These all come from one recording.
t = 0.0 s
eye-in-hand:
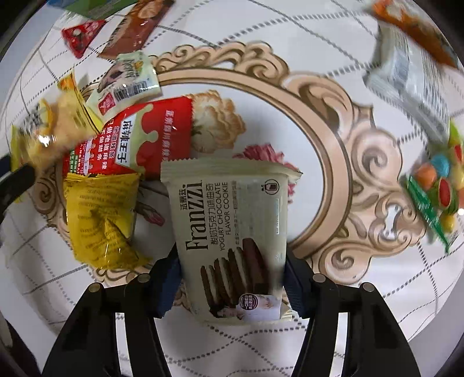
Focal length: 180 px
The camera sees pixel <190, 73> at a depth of 12 cm.
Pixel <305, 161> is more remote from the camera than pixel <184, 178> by 4 cm.
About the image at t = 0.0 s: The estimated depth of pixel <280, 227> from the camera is 8 cm.
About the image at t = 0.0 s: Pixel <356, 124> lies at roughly 9 cm from the camera.
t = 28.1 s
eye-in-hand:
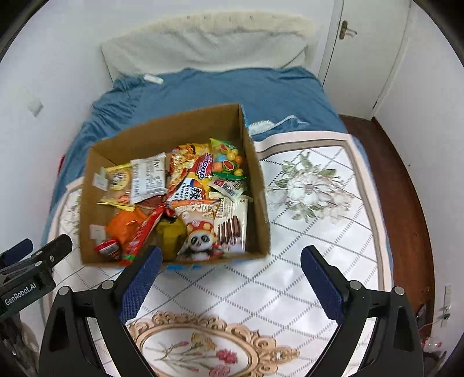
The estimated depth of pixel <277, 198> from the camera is 33 cm.
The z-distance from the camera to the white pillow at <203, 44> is 84 cm.
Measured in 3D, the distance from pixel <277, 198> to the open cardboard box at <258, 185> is 9 cm.
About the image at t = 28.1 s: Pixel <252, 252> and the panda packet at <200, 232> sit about 10 cm from each other.
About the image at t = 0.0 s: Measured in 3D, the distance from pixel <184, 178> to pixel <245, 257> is 4 cm.
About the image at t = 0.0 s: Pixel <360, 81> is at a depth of 9 cm.
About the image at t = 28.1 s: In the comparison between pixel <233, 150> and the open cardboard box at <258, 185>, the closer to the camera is the open cardboard box at <258, 185>.
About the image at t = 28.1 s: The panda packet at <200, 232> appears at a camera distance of 26 cm.
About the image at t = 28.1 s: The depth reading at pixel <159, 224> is 31 cm.
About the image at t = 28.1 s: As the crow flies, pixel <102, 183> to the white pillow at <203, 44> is 109 cm.
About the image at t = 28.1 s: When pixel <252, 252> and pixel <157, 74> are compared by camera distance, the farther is pixel <157, 74>.
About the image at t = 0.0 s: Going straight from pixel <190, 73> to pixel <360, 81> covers 13 cm.
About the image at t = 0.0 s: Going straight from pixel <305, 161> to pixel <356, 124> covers 5 cm.
